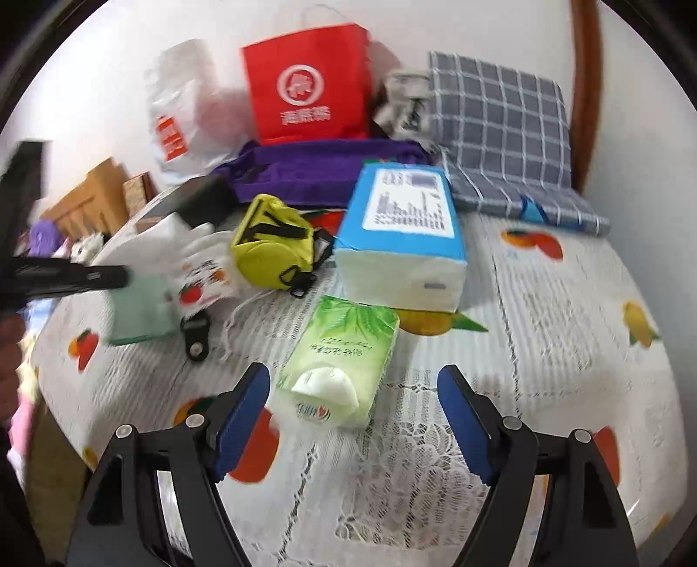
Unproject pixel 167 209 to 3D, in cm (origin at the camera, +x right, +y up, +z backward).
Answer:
(-22.1, 10.4, -25.1)

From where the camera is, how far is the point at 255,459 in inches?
5.22

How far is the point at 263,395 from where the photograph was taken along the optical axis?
0.102 meters

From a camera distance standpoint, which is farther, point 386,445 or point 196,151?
point 196,151

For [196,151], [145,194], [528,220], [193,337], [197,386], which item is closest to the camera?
[197,386]

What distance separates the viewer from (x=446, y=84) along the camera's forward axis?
0.988ft

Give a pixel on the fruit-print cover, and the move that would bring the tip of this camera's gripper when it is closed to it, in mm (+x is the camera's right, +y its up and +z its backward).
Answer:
[544,349], offset (144, -4, -36)

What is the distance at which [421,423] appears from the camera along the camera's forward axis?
143mm

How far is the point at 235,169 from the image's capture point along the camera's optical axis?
1.375 ft

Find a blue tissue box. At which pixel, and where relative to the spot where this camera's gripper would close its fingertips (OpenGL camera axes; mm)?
(401, 235), offset (31, 77, -46)

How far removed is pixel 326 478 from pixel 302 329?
0.354ft

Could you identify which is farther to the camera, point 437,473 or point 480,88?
point 480,88

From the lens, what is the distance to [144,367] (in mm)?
179

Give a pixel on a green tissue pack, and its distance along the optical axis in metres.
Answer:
(343, 353), 0.148 metres

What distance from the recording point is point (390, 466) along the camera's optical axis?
0.127 meters

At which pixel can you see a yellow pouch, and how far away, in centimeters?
[274, 244], 20.6 centimeters

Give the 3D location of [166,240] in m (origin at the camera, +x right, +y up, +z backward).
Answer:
(-0.172, 0.051, -0.201)

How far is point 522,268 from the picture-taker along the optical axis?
0.746ft

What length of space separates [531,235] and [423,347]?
212 mm

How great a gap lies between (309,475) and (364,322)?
0.096 m

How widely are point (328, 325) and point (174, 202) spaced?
266 millimetres
